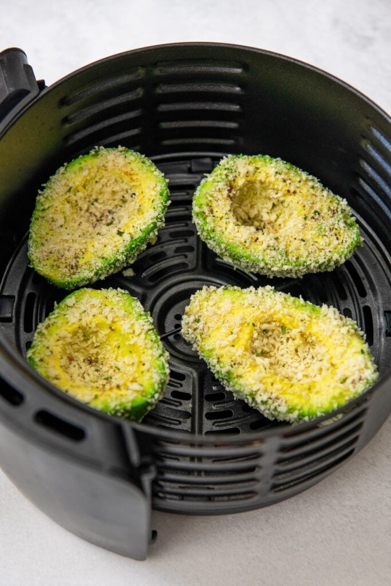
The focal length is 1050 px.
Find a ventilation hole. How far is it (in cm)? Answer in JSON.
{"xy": [59, 425], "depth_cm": 48.9}
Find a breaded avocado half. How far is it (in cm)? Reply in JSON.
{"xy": [278, 351], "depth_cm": 53.7}
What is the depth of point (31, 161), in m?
0.575
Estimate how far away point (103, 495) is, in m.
0.452
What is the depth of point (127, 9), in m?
0.737
